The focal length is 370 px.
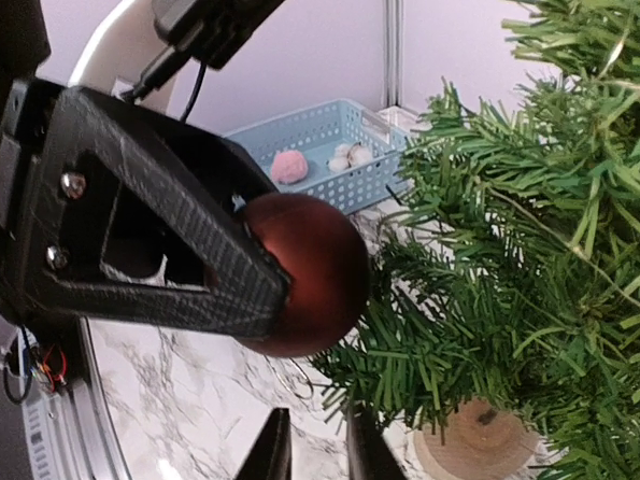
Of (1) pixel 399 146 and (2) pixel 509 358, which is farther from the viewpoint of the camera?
(1) pixel 399 146

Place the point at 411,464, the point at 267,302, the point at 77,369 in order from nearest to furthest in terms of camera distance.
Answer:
the point at 267,302 → the point at 411,464 → the point at 77,369

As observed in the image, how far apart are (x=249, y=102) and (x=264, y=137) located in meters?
0.092

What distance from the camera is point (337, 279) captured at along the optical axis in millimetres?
90

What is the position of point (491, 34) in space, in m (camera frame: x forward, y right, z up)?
(0.532, 0.300, 0.356)

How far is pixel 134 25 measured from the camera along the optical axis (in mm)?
105

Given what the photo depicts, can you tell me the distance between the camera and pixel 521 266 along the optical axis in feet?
0.462

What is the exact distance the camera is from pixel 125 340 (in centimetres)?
40.5

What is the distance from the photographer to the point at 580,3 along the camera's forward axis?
77mm

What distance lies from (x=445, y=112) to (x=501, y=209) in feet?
0.151

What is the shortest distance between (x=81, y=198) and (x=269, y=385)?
31.9 cm

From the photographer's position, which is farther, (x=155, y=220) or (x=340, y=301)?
(x=155, y=220)

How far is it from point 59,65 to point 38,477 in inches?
21.49

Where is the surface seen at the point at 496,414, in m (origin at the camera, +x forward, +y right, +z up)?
(0.266, 0.149, -0.148)

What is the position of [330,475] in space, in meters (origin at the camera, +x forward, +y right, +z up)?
(0.289, 0.010, -0.212)

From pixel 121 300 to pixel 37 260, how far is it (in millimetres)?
29

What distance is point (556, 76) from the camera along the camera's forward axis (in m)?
0.468

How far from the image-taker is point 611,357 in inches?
3.15

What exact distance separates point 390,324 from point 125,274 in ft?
0.338

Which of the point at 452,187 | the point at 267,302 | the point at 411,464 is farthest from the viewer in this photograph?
the point at 411,464

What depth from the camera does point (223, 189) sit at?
0.144 metres

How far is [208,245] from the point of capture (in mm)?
80
